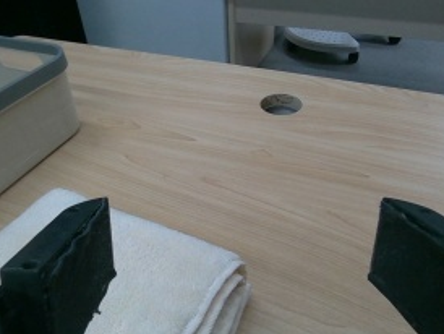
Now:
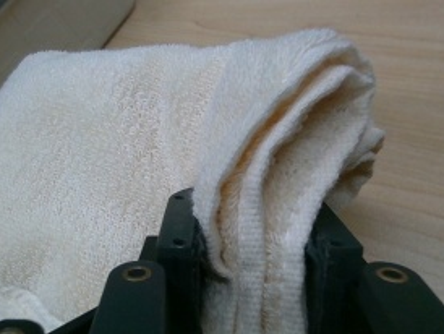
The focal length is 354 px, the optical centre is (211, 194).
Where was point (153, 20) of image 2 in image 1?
[92, 145]
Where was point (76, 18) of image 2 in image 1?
[33, 134]
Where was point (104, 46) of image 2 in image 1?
[47, 156]
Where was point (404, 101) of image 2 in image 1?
[250, 239]
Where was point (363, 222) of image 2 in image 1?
hidden
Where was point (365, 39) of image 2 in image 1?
[234, 195]
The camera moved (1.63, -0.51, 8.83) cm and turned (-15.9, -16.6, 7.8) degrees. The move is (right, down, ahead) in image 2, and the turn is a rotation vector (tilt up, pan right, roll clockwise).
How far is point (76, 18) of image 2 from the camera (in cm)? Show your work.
Same point in image 1: (33, 134)
Lens distortion: small
Corrected for the turn = (33, 134) rotated by (15.9, 16.6, -7.8) degrees = (127, 55)
Shift in x = 127 − 76 = 51 px
Pixels from centre = 127 − 211 = -84 px
Depth = (focal length × move right − pixels from centre × move ahead) / shift = (354 × 1.63 − (-84) × 8.83) / 51 = (577.02 − (-741.72)) / 51 = 1318.74 / 51 = 25.9 cm
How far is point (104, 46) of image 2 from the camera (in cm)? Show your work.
Same point in image 1: (47, 156)
Lens distortion: small
Corrected for the turn = (47, 156) rotated by (15.9, 16.6, -7.8) degrees = (144, 75)
Shift in x = 144 − 104 = 40 px
Pixels from centre = 144 − 211 = -67 px
Depth = (focal length × move right − pixels from centre × move ahead) / shift = (354 × 1.63 − (-67) × 8.83) / 40 = (577.02 − (-591.61)) / 40 = 1168.63 / 40 = 29.2 cm
